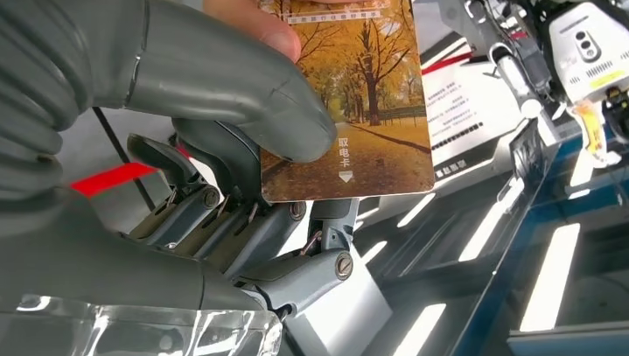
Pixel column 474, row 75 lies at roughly 6.0 m from the camera.
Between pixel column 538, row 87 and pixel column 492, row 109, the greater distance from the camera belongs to pixel column 492, row 109.
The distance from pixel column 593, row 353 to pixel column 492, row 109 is 4.8 m.
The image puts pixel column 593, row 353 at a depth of 1.9 m.
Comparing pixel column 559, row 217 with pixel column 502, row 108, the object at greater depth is pixel column 502, row 108.
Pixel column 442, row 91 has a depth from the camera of 6.2 m.
